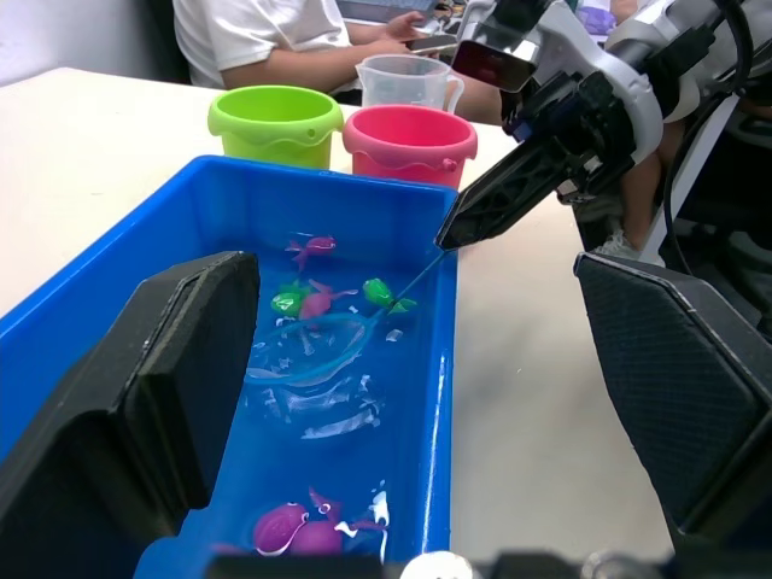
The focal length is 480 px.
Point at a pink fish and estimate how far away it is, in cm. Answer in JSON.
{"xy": [320, 246], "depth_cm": 35.4}
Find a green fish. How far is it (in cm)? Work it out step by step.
Position in the image: (376, 290)
Endpoints: (364, 283), (407, 310)
Apparent span = √((407 - 364)² + (310 - 283)²) = 51 px
Actual span ≈ 3.6 cm
Depth = focal length × actual span / apparent span = 480 × 3.6 / 51 = 33.9 cm
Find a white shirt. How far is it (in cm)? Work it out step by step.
Position in the image: (223, 35)
Endpoints: (179, 44), (350, 44)
Apparent span = 350 - 179 = 171 px
Actual span ≈ 32.9 cm
Depth = focal length × actual span / apparent span = 480 × 32.9 / 171 = 92.4 cm
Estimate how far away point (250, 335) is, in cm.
9.1
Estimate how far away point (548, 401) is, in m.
0.293
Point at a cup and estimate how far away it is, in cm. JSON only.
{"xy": [395, 79], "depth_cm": 49.4}
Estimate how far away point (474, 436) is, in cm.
26.5
